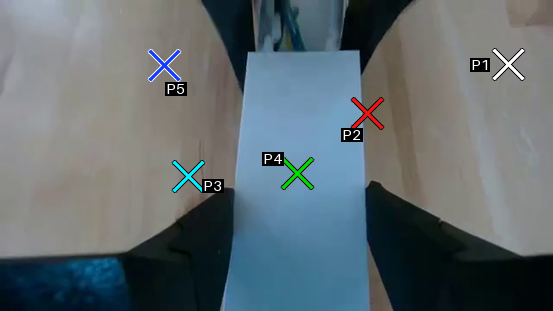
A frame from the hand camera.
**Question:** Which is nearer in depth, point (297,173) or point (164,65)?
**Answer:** Point (297,173)

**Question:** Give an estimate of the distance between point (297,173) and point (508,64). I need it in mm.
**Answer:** 178mm

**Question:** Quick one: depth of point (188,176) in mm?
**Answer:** 168mm

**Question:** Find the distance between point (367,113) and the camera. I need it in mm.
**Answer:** 176mm

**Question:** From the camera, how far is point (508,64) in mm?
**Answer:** 182mm

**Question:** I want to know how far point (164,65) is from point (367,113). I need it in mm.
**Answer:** 141mm

